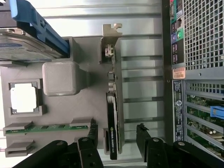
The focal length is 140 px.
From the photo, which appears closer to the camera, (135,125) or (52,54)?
(52,54)

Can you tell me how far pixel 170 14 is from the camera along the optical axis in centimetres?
23.4

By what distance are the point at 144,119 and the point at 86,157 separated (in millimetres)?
203

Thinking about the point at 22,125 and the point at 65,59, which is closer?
the point at 65,59

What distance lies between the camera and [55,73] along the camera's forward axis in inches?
4.42

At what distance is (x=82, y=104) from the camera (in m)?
0.26

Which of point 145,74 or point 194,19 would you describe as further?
point 145,74

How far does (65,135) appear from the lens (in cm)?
25.1

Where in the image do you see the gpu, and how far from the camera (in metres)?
(113, 115), 0.180 metres

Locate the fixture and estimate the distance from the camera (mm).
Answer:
(84, 108), 255 mm

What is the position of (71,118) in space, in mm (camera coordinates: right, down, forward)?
(-75, 61, 254)

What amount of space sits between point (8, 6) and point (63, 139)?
0.22 meters

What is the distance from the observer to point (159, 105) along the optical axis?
10.42 inches

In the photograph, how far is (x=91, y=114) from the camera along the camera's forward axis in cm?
25.6

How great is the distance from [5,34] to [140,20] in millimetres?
220

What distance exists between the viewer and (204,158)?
79 millimetres

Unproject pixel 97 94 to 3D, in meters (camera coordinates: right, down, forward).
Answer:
(-0.026, 0.016, 0.255)

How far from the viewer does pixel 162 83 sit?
263 millimetres

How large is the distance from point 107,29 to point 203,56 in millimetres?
122
